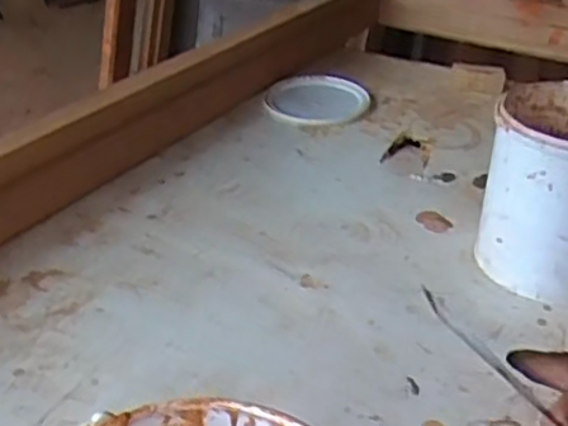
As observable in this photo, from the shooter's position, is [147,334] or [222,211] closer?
[147,334]

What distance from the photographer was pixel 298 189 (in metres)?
1.018

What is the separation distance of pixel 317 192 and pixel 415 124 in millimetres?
280

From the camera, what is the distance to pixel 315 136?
117.3 centimetres

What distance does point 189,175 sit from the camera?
41.82 inches

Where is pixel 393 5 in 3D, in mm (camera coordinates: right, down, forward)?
(249, -471, 1686)

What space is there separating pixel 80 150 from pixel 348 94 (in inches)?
19.32

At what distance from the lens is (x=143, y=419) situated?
429mm

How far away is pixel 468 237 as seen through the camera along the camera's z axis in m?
0.913

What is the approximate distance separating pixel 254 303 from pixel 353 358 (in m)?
0.135

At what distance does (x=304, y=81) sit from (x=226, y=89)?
6.44 inches

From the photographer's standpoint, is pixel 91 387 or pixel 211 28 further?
pixel 211 28

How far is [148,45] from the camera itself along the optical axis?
265.2 centimetres

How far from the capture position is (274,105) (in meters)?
1.241

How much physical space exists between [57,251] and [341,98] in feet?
1.884

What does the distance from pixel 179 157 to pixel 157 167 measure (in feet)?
0.136

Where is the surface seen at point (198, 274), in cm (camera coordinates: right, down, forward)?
(-9.7, 7.0, 84.7)

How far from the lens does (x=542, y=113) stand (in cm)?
88.4

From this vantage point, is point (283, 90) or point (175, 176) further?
point (283, 90)

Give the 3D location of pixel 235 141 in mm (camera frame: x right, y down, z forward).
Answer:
(-75, -110, 1149)

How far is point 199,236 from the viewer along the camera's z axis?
0.914m

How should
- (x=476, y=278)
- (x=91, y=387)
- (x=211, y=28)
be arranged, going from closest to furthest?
(x=91, y=387), (x=476, y=278), (x=211, y=28)

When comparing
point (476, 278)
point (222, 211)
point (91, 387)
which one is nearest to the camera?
point (91, 387)
